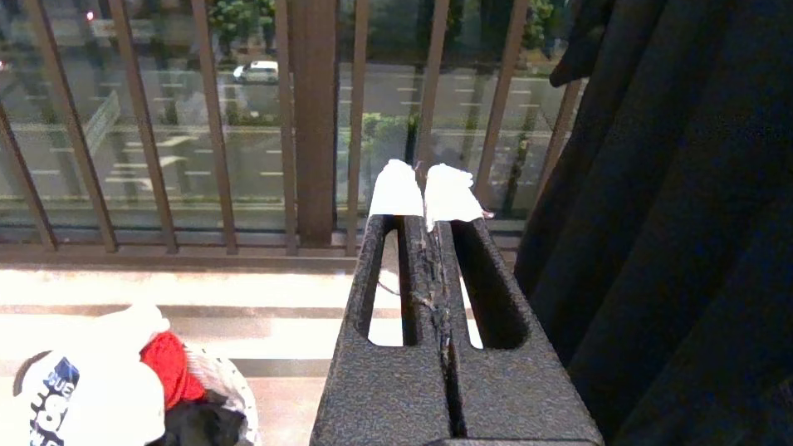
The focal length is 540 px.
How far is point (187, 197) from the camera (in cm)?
112.6
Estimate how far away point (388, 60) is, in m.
0.93
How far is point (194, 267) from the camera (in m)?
1.18
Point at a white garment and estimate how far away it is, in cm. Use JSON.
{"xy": [90, 396], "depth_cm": 78.1}
